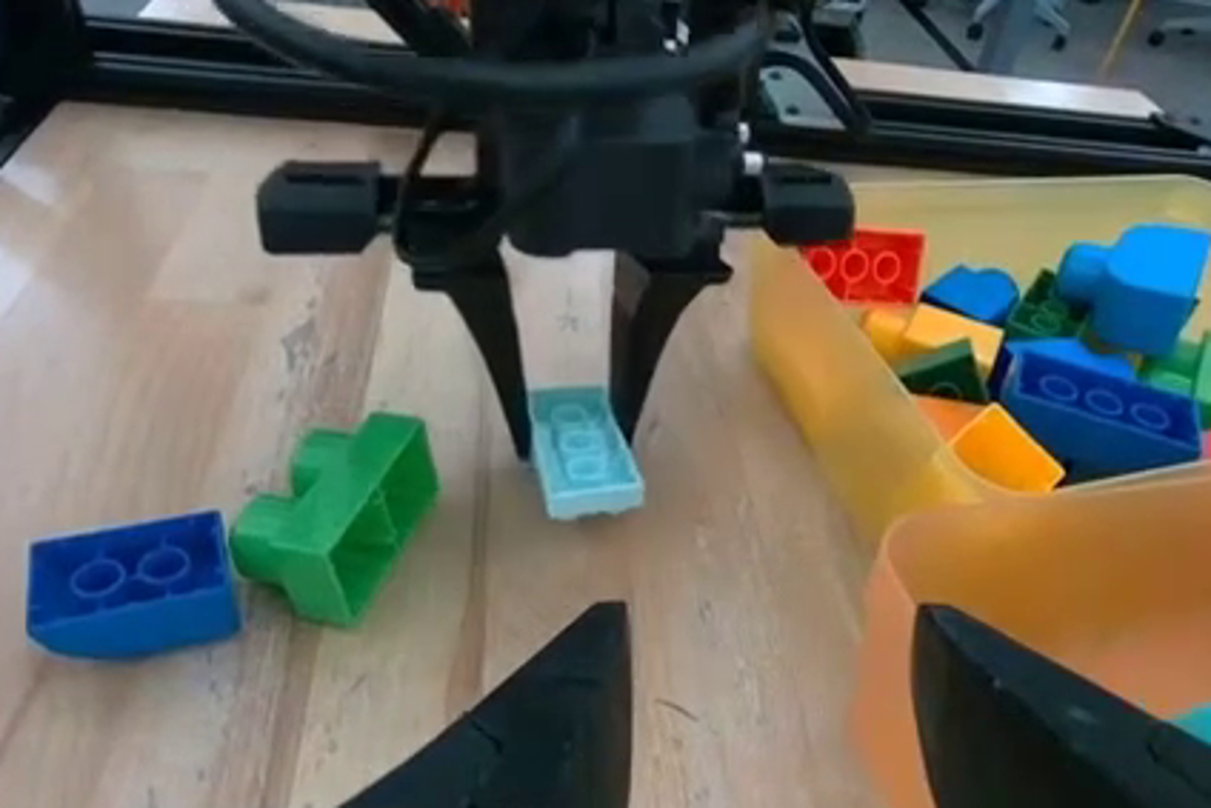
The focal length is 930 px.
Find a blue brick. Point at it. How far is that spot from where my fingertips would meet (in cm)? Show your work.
Where the fingertips would meet: at (783, 641), depth ~ 10.9 cm
Blue brick: at (132, 595), depth ~ 24.5 cm
Forward = object depth - fingertip depth = 24.5 - 10.9 = 13.6 cm
Right of the fingertips ~ -16.1 cm
Down from the fingertips ~ 1.1 cm
Total distance = sqrt(forward**2 + right**2 + down**2) = sqrt(13.6**2 + (-16.1)**2 + 1.1**2) = 21.1 cm
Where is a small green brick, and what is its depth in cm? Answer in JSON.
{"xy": [938, 375], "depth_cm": 35.9}
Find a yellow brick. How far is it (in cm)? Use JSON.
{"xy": [995, 449], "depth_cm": 28.5}
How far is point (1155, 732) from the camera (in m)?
0.072
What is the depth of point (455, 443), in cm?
33.6
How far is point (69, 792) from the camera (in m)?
0.225
